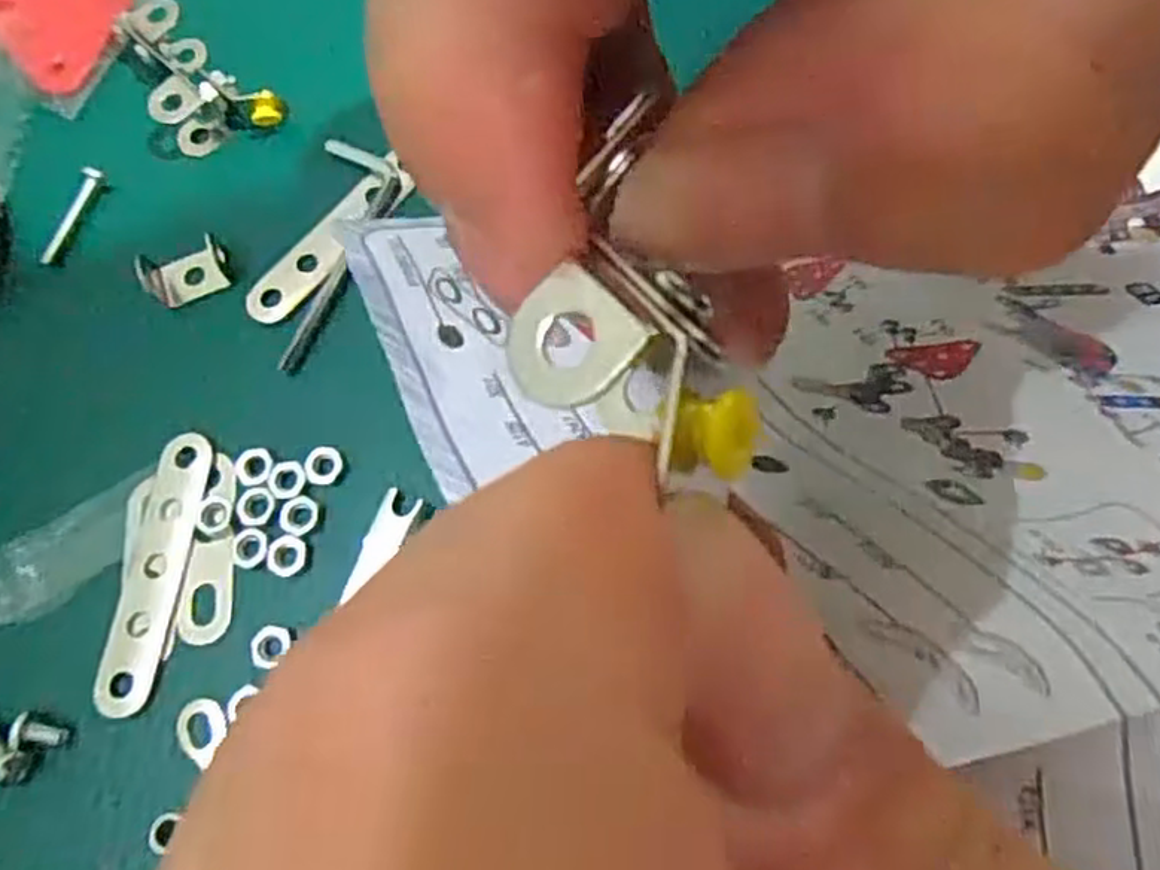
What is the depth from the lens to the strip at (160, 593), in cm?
17.2
